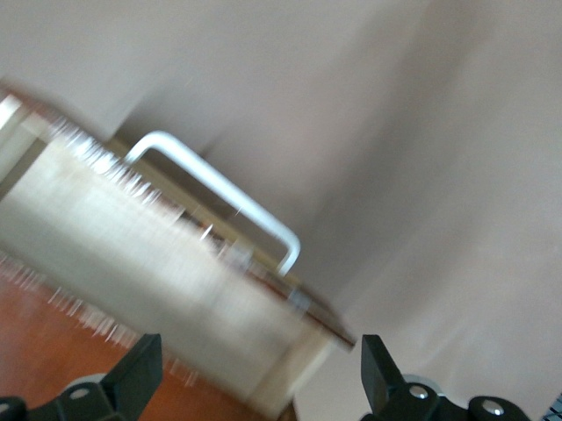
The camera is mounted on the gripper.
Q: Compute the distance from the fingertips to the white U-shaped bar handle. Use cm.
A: 19.7 cm
